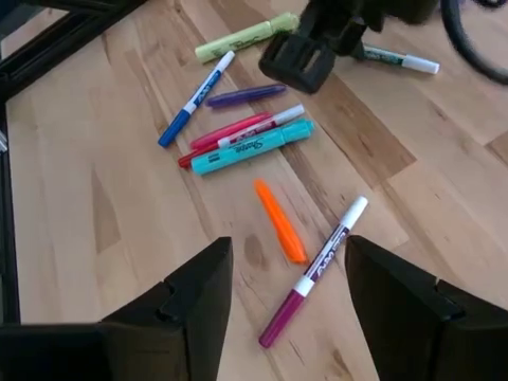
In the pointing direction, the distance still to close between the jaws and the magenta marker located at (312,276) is 124 millimetres.
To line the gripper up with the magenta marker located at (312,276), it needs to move 30 millimetres right.
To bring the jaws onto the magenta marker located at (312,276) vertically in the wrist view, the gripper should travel 97 millimetres down.
